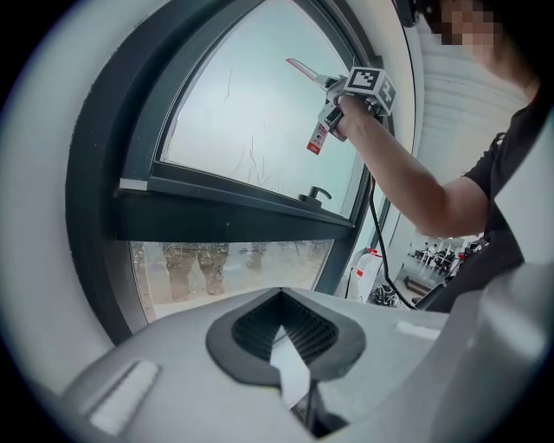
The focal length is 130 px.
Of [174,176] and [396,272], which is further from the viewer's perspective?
[396,272]

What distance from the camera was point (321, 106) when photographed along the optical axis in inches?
13.97

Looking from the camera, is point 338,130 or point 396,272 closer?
point 338,130

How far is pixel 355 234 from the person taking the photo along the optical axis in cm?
68.8

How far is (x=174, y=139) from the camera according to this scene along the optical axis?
0.520 feet

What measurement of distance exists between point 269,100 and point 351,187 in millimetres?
612

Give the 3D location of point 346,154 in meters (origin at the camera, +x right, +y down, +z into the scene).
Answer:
(0.332, -0.332, 0.558)

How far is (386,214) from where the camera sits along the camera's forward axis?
244.0 cm

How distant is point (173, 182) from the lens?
129mm

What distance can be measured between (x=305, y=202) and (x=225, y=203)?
0.236 m

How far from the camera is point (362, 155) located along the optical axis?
0.222 meters

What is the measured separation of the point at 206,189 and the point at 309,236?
318 millimetres

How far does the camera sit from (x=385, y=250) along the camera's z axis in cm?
237.0

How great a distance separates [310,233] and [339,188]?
34.5 centimetres

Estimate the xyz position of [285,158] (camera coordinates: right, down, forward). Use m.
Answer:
(0.017, -0.166, 0.323)

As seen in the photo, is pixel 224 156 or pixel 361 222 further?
pixel 361 222

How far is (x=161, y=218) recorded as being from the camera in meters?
0.135
